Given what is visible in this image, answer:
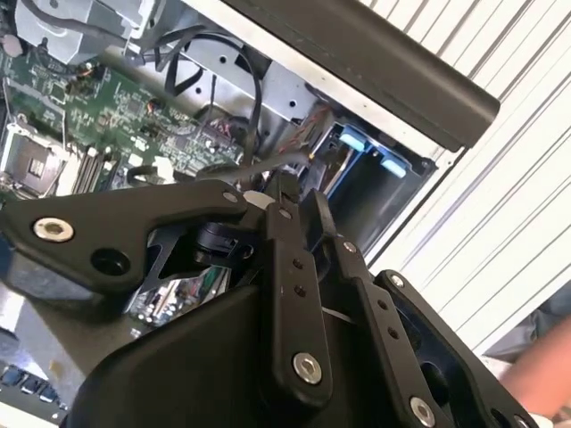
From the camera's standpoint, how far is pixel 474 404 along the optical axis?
80 millimetres

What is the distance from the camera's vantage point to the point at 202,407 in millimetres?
57

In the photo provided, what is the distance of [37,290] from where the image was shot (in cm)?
6.4

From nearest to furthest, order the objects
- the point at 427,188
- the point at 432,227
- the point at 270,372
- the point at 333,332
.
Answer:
the point at 270,372
the point at 333,332
the point at 427,188
the point at 432,227

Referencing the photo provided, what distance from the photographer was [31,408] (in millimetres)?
350

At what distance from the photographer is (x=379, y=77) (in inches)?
7.58

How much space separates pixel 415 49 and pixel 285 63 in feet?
0.23

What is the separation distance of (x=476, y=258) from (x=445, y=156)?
0.27m

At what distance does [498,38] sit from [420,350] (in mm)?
348

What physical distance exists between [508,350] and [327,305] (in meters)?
0.71

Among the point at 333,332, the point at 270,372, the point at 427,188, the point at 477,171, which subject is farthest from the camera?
the point at 477,171

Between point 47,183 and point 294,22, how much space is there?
0.35 meters

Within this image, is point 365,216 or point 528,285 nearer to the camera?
point 365,216

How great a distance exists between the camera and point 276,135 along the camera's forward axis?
0.37m

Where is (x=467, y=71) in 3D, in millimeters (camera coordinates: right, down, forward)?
(179, -139, 343)

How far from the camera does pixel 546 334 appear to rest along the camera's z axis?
0.64m

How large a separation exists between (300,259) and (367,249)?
16.9 cm

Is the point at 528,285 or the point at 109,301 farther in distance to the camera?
the point at 528,285

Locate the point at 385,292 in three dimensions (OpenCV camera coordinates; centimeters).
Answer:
(2.8, 2.2, 9.9)

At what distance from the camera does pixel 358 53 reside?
189mm

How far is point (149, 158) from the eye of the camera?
37.8 centimetres

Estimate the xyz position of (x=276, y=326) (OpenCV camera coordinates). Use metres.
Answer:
(-0.002, 0.023, 0.070)

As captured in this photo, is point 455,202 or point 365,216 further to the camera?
point 455,202
